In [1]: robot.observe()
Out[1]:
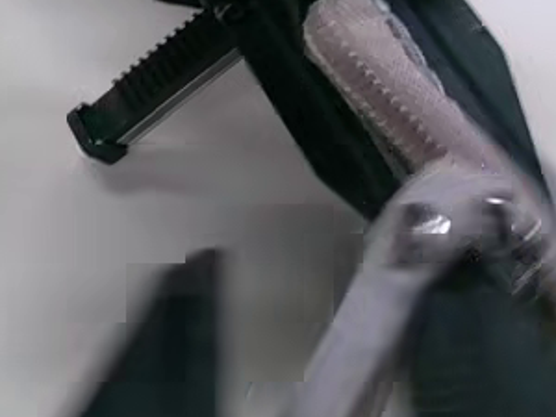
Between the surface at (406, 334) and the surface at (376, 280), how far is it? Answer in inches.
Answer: 0.3 inches
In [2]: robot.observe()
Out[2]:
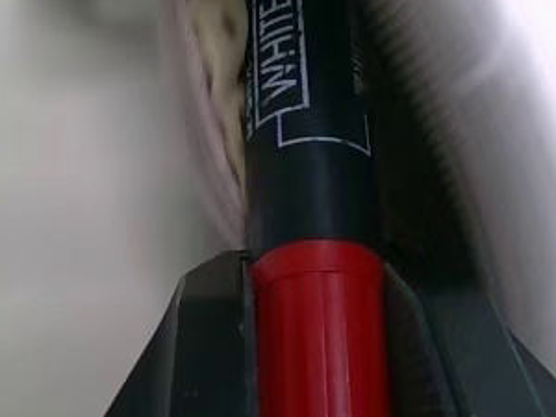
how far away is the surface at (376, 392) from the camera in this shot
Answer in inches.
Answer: 3.1 inches
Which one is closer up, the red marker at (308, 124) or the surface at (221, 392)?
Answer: the surface at (221, 392)
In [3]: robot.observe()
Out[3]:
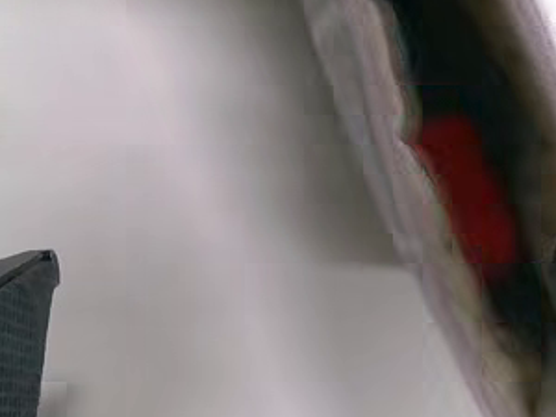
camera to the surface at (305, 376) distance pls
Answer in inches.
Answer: 6.0 inches
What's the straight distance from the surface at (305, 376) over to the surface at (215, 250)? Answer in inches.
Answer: 1.3 inches
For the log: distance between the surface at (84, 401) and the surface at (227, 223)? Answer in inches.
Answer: 2.0 inches
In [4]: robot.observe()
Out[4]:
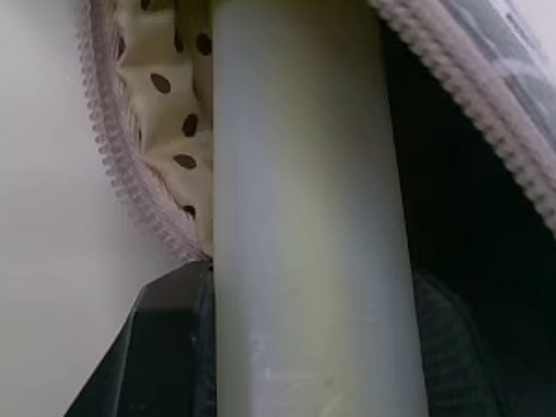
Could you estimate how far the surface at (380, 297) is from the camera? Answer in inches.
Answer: 3.1 inches
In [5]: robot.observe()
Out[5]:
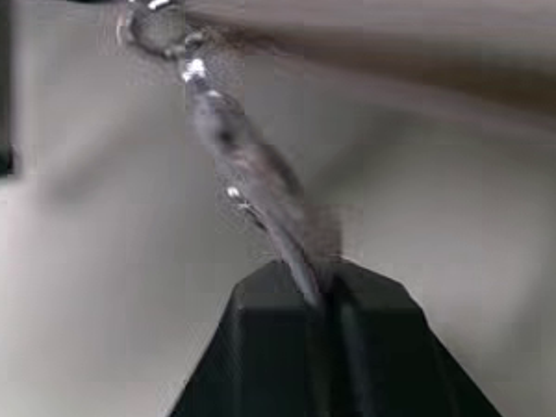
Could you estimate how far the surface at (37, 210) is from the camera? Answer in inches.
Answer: 6.0 inches
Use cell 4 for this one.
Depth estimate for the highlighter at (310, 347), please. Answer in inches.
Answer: 3.0 inches
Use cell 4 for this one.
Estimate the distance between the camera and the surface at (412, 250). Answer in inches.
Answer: 3.4 inches
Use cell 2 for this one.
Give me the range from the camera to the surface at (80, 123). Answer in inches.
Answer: 5.4 inches
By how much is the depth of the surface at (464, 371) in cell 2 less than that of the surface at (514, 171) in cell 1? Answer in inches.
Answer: 1.1 inches
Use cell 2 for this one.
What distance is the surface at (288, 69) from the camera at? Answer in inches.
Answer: 4.0 inches
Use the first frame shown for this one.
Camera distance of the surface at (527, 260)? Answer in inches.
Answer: 3.3 inches
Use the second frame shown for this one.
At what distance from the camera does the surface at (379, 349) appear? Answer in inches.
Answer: 3.2 inches
